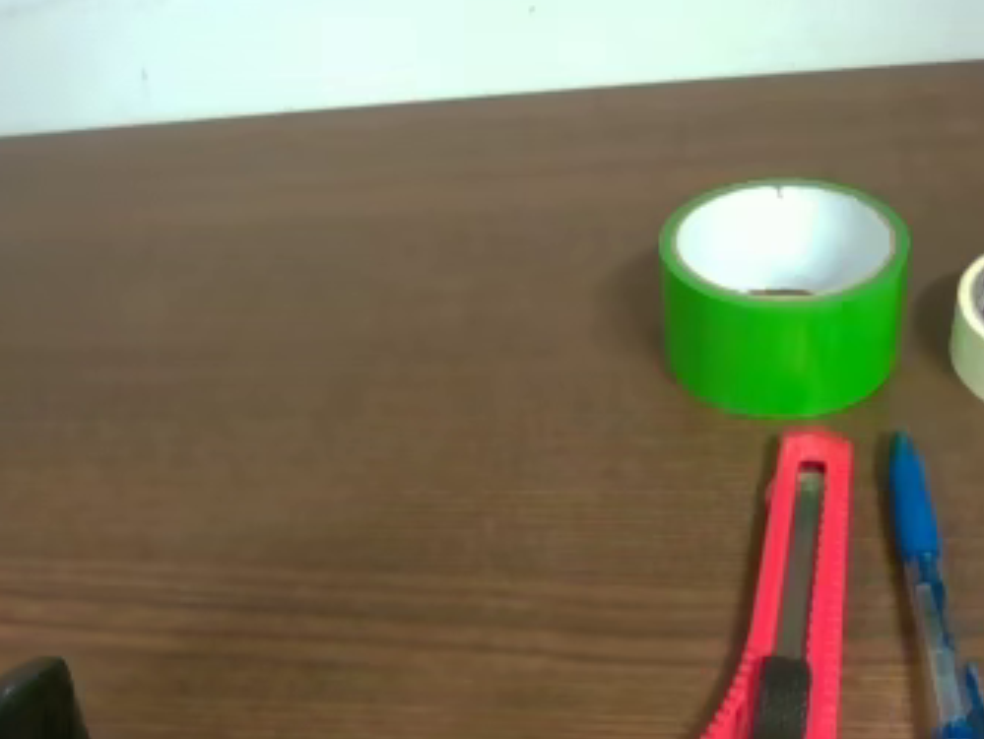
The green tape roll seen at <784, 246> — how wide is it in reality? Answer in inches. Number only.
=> 3.2
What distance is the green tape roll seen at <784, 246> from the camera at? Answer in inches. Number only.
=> 15.6
